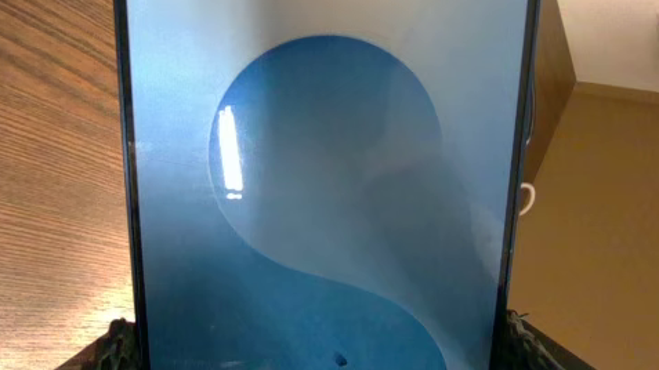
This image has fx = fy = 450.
If I'm looking through this camera, how far away is point x=133, y=329? Report lengths in inches. Answer in a sentence.

From the lens, point x=133, y=329 is about 3.4 in away.

If I'm looking through this camera, how far away is point x=192, y=235? Report lengths in inches. Answer in a sentence.

From the lens, point x=192, y=235 is about 3.3 in away.

If I'm looking through this camera, how far away is point x=560, y=167? Report lengths in inches. Answer in a sentence.

From the lens, point x=560, y=167 is about 32.6 in away.

If I'm looking through this camera, how far away is point x=44, y=26? Report lengths in inches. Answer in a sentence.

From the lens, point x=44, y=26 is about 8.1 in away.

